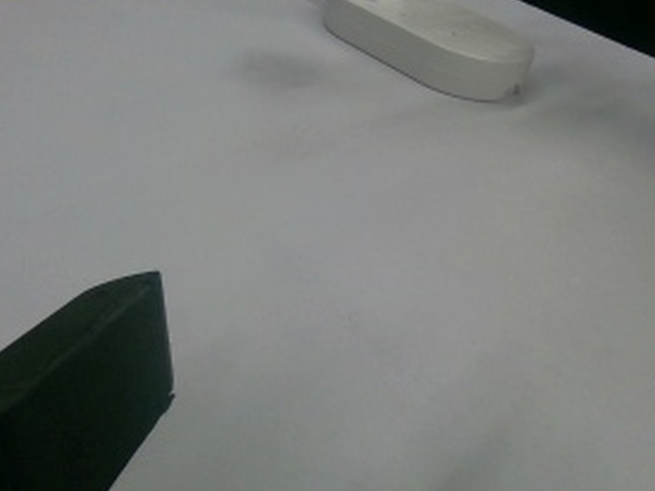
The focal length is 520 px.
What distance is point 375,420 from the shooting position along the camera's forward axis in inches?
6.50

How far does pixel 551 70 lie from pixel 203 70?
0.28m

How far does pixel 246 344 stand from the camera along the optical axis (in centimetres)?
18.0

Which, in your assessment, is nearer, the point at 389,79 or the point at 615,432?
the point at 615,432

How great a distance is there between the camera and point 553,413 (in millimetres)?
176

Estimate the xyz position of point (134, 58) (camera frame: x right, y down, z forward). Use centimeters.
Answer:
(-11.5, -11.2, 32.2)

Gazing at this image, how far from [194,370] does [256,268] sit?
0.169 ft

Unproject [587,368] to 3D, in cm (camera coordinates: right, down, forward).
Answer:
(10.1, 4.8, 19.3)

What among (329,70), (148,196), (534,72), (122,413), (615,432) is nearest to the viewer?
(122,413)

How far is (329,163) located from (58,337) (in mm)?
211

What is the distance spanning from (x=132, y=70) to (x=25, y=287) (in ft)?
0.56

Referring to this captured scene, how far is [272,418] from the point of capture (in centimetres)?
16.2

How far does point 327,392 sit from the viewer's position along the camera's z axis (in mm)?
171

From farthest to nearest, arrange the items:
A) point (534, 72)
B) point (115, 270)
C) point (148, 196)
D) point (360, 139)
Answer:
point (534, 72), point (360, 139), point (148, 196), point (115, 270)

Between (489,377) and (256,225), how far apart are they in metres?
0.11

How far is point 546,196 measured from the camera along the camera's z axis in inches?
10.99

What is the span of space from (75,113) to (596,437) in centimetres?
27.5

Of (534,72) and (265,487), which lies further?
(534,72)

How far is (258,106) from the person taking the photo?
303mm

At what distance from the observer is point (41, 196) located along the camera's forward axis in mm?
220

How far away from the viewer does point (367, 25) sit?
374mm

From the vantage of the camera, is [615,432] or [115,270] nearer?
[615,432]

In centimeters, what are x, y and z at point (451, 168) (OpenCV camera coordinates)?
(7.0, -4.3, 28.6)
